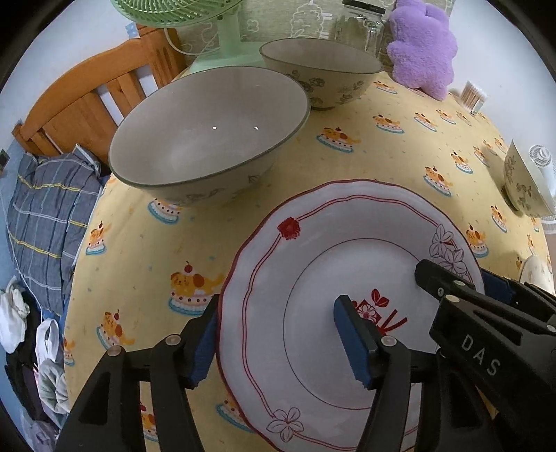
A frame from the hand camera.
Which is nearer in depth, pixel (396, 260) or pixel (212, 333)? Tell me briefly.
The closer one is pixel (212, 333).
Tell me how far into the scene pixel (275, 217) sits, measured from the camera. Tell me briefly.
Maybe 11.7 cm.
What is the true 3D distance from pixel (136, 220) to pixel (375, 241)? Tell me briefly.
About 18.6 cm.
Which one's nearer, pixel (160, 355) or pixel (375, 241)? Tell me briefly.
It's pixel (160, 355).
